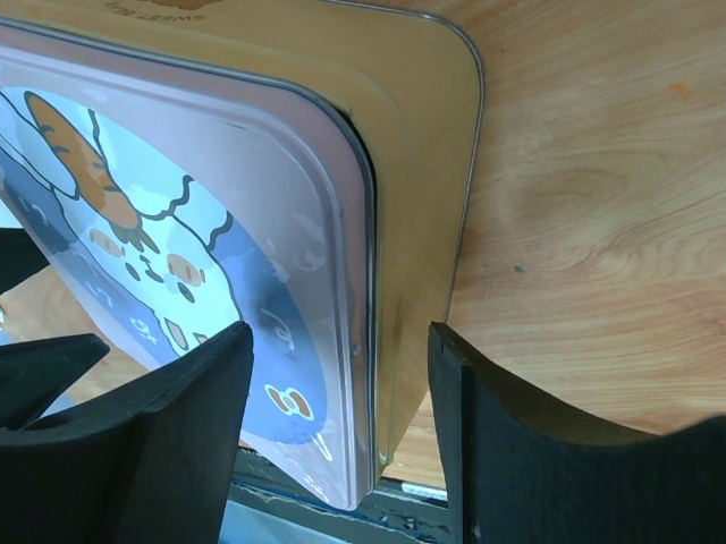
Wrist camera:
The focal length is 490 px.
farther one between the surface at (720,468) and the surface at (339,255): The surface at (339,255).
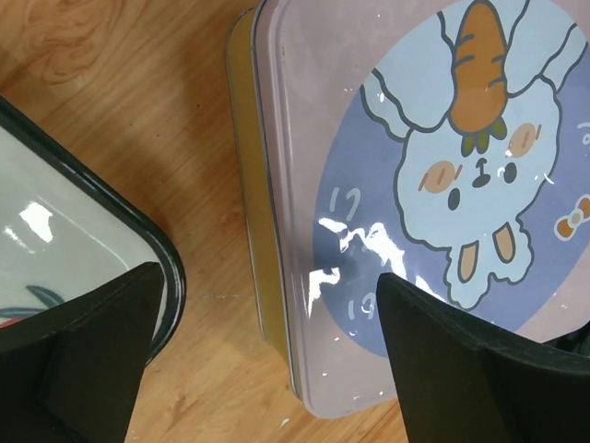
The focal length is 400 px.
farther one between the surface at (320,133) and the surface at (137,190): The surface at (137,190).
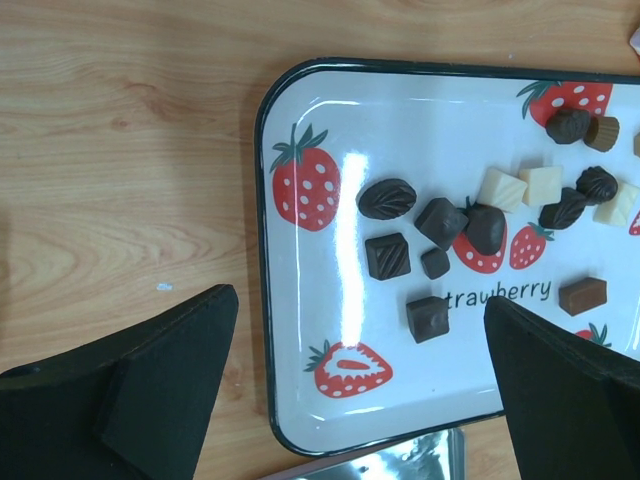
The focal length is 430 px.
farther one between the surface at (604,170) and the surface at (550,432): The surface at (604,170).
